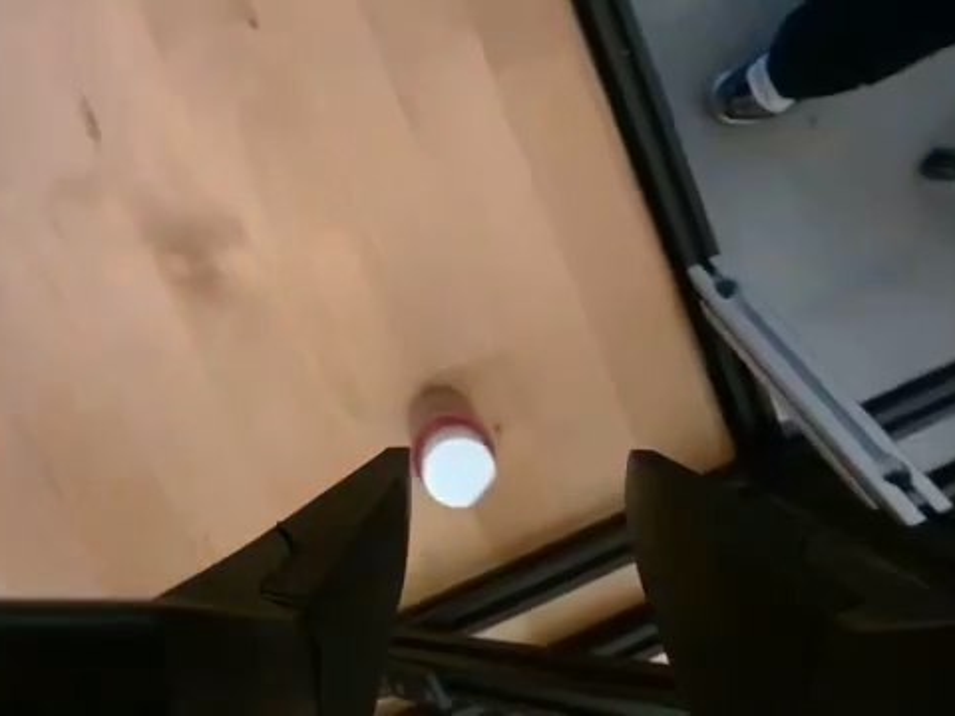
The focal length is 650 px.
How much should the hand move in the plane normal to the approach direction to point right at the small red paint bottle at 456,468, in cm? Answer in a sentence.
To line the gripper up with the small red paint bottle at 456,468 in its own frame, it should move 1.1 cm left and 6.1 cm down.
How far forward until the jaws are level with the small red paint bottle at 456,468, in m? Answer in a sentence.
The axial distance from the jaws to the small red paint bottle at 456,468 is 0.112 m.
